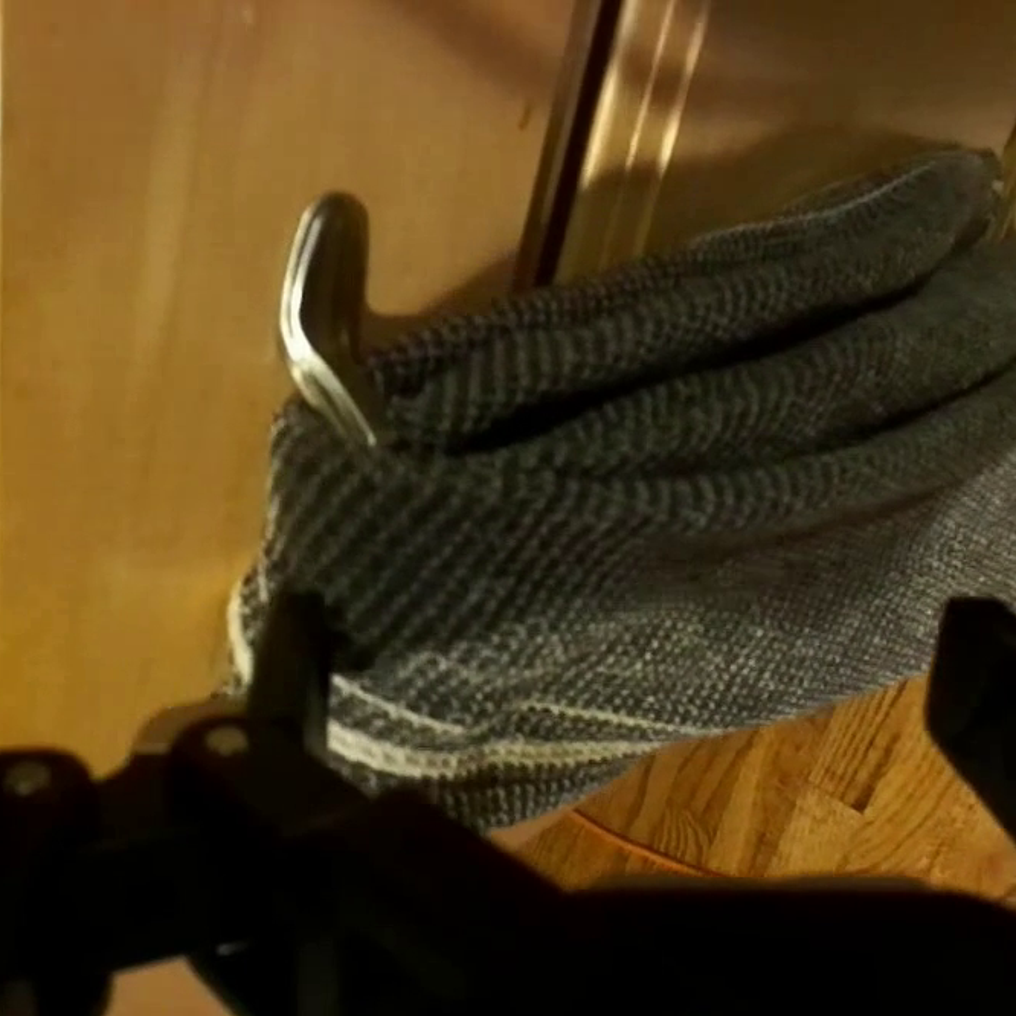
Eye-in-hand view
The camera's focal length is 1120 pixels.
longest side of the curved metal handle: 3.5 cm.
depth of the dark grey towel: 20.2 cm.
